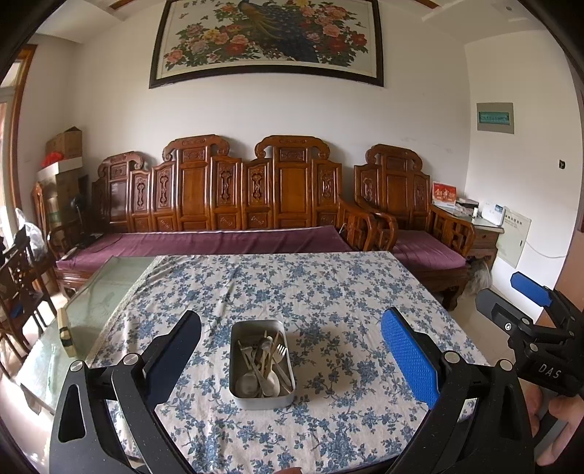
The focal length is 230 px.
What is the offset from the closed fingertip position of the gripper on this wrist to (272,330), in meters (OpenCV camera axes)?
(-0.046, 0.166, 0.388)

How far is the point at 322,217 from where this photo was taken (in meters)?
1.569

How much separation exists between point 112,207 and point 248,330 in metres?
1.718

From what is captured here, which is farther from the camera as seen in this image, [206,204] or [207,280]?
[206,204]

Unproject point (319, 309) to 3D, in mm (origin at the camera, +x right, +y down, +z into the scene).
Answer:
(82, 177, 633)

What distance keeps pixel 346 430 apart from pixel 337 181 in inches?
58.30

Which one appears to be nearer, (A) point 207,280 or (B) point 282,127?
(A) point 207,280

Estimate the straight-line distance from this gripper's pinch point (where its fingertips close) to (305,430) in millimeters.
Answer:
343

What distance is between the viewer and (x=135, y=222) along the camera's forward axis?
143.4cm

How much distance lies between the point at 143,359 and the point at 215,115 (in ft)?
5.512

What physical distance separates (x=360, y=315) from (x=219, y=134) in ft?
4.796

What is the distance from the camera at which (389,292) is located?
27.71 inches

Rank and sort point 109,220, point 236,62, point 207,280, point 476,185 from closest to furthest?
point 207,280 < point 236,62 < point 109,220 < point 476,185

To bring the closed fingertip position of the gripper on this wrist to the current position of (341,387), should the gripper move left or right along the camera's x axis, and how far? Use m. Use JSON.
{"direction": "right", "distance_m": 0.103}

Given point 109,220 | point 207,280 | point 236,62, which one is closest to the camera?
point 207,280

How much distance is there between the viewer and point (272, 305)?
2.107 feet

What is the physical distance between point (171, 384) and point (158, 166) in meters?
1.745

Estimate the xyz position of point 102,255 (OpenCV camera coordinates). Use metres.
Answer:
(-1.212, 0.048, 1.063)

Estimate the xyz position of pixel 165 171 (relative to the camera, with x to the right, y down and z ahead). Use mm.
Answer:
(-924, -562, 1398)

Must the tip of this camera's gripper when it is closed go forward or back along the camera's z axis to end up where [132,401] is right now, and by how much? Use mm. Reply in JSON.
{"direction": "back", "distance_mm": 87}

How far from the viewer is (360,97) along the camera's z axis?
1342mm

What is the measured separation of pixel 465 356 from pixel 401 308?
0.873 ft

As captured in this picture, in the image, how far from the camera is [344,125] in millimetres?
1436

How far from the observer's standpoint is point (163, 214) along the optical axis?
1452 millimetres

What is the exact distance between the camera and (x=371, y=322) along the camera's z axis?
577mm

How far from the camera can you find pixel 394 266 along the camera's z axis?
870 mm
